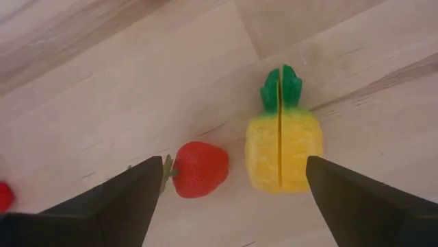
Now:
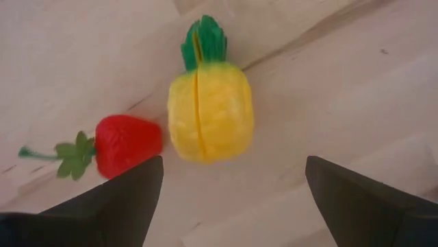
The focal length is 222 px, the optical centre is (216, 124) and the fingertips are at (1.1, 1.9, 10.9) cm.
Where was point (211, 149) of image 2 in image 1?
[286, 184]
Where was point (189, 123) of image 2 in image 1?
[271, 160]
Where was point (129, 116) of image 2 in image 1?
[205, 144]
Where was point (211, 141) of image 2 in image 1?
[288, 177]
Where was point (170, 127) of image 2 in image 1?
[249, 159]
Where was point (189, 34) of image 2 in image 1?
[272, 82]
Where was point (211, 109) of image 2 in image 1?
[292, 150]
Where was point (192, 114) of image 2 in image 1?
[275, 153]
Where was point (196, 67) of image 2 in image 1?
[278, 112]
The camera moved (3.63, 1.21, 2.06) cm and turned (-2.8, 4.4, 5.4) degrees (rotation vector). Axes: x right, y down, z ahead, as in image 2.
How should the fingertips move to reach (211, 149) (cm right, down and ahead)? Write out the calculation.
Match in image 1: (286, 184)
Lens distortion: small
Corrected for the turn = (286, 184) rotated by (2.8, -4.4, -5.4) degrees = (272, 166)
Parallax in x = 272 - 211 = 61 px
Pixels from centre = 272 - 216 = 56 px
Depth = (focal length * move right - pixels from centre * move ahead) / parallax = (222 * 3.63 - 56 * 2.06) / 61 = (805.86 - 115.36) / 61 = 690.5 / 61 = 11.3 cm
Right of the camera = (x - centre x) * depth / focal length = (211 - 216) * 11.3 / 222 = -0.3 cm
Down from the camera = (y - centre y) * depth / focal length = (149 - 124) * 11.3 / 222 = 1.3 cm
From the fingertips = (right, down, depth) - fingertips = (-0.3, 1.3, 11.3) - (1.1, 1.9, 10.9) = (-1.4, -0.6, 0.4) cm
Between the fingers? maybe
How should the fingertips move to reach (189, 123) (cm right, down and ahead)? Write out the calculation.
Match in image 1: (271, 160)
Lens distortion: small
Corrected for the turn = (271, 160) rotated by (2.8, -4.4, -5.4) degrees = (256, 144)
Parallax in x = 256 - 189 = 67 px
Pixels from centre = 256 - 216 = 40 px
Depth = (focal length * move right - pixels from centre * move ahead) / parallax = (222 * 3.63 - 40 * 2.06) / 67 = (805.86 - 82.4) / 67 = 723.46 / 67 = 10.8 cm
Right of the camera = (x - centre x) * depth / focal length = (189 - 216) * 10.8 / 222 = -1.3 cm
Down from the camera = (y - centre y) * depth / focal length = (123 - 124) * 10.8 / 222 = 0.0 cm
From the fingertips = (right, down, depth) - fingertips = (-1.3, 0.0, 10.8) - (1.1, 1.9, 10.9) = (-2.4, -1.9, -0.1) cm
Between the fingers? no
